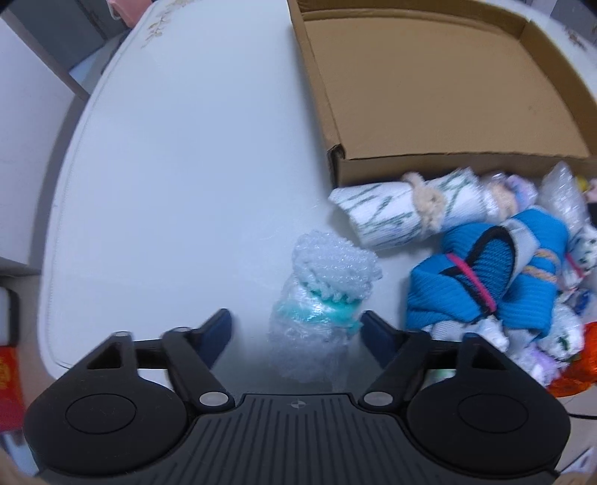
Measured from the camera, the surface at [93, 340] is 200 mm away.
In this photo, of the surface at [322, 322] and the surface at [398, 406], the one closer to the camera is the surface at [398, 406].
In camera coordinates, the surface at [410, 394] has a depth of 70 mm.
The surface at [538, 249] appears at a camera distance of 147 mm.
distance from the surface at [322, 322] to the surface at [93, 340] is roughly 215 mm
The photo places the surface at [233, 286] at a depth of 203 mm.
